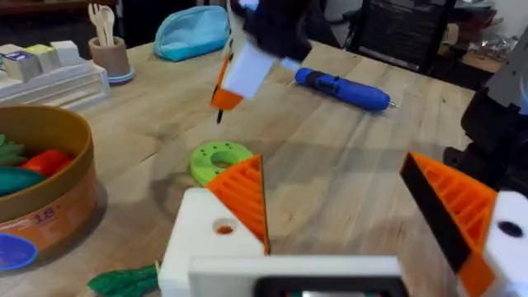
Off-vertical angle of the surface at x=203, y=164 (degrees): 84
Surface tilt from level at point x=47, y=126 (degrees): 83
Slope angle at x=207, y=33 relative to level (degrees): 55
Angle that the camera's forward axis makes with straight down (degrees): 54
